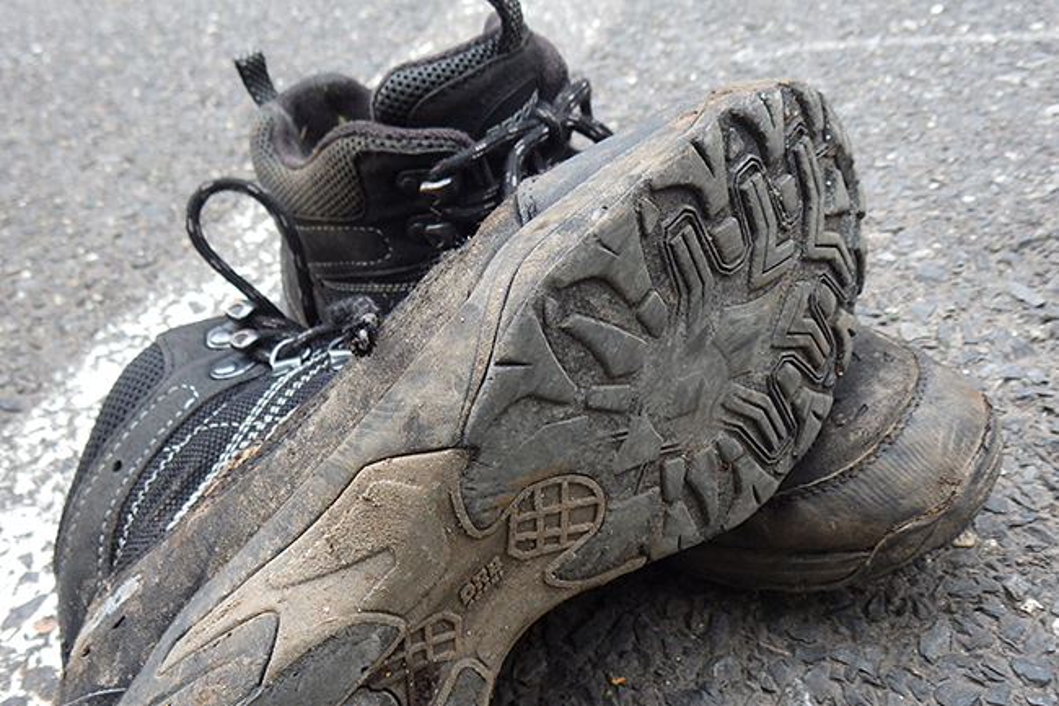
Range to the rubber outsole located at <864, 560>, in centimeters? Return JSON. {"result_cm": 36.5}
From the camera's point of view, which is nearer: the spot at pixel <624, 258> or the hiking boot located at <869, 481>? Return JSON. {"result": "spot at pixel <624, 258>"}
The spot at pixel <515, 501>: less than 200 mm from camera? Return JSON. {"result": false}
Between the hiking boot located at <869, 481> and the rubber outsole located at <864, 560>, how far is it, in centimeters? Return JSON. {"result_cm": 2.3}
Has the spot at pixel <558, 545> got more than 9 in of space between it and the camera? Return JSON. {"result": true}
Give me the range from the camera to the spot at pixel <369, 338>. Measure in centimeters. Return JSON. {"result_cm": 33.2}
